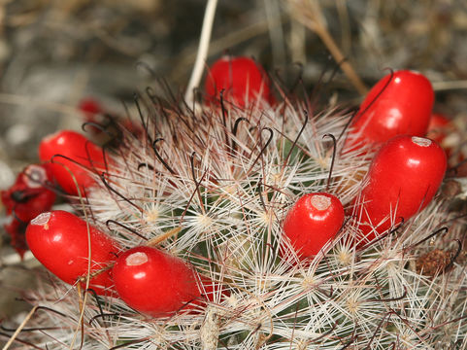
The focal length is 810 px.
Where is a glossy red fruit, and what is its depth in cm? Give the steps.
Position in the image: (400, 183)
Endpoints: (362, 235), (431, 140)
Apparent size = sqrt((431 - 362)^2 + (235 - 140)^2) = 117 px
Physical size: about 1.5 cm
Depth = focal length * physical size / apparent size = 810 * 1.5 / 117 = 10.4 cm
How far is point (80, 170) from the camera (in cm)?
12.2
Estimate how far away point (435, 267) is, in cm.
11.1
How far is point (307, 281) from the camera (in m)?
0.104
